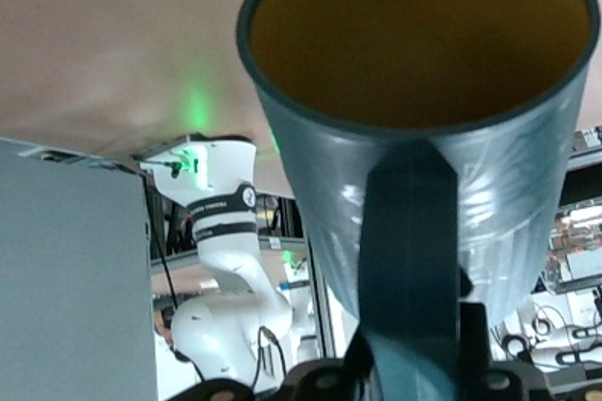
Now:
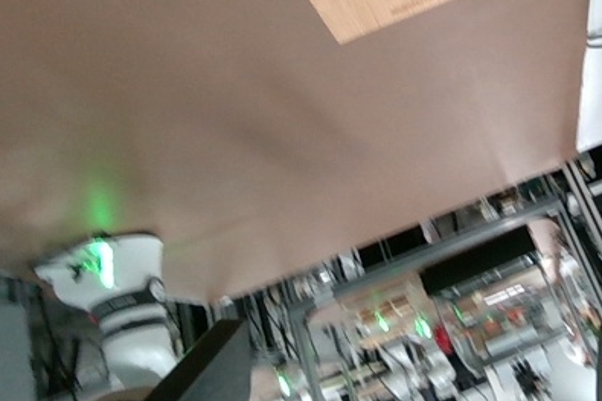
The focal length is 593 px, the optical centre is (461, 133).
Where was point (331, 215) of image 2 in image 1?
hidden
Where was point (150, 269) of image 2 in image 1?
[242, 173]
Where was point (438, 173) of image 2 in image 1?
hidden
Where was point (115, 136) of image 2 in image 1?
[203, 46]
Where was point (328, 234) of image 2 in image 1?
hidden
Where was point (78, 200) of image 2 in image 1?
[175, 103]
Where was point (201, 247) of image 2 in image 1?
hidden
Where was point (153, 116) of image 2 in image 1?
hidden
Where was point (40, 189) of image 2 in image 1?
[134, 92]
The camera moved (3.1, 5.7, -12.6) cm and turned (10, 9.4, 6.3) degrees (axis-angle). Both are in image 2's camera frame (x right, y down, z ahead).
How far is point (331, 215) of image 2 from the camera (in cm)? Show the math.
In image 1: hidden, so can't triangulate
Estimated depth ≈ 148.8 cm
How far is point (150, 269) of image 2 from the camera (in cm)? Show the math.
In image 1: (242, 173)
Lens distortion: small
Without the rotation = (242, 173) rotated by (-10, -9.4, -6.3) degrees = (126, 320)
Disparity in y = 320 - 269 = 51 px
Pixels from centre = 320 - 133 = 187 px
Depth = (focal length · move down - pixels from centre · move ahead) / disparity = (593 · 5.7 - 187 · (-12.6)) / 51 = (3380.1 - (-2356.2)) / 51 = 5736.3 / 51 = 112.5 cm
